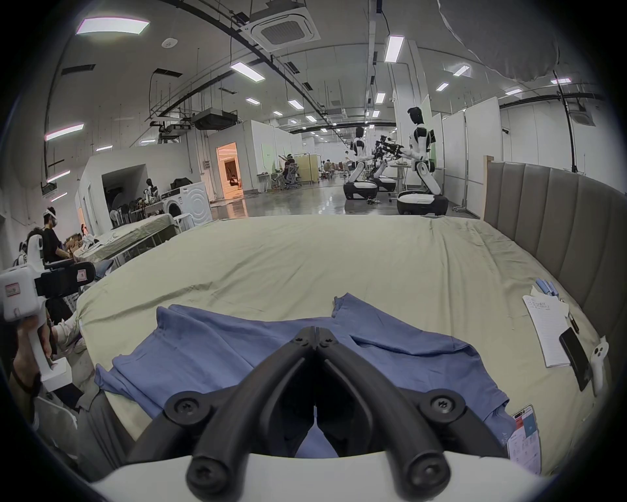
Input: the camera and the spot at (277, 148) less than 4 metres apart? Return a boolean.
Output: False
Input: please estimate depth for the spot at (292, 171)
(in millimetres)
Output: 6755 millimetres
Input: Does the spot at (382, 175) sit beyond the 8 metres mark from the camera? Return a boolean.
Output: False
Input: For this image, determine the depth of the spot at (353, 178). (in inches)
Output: 145.5 inches
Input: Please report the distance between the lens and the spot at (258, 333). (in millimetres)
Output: 305 millimetres
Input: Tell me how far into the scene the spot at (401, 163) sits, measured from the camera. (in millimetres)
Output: 3178 millimetres
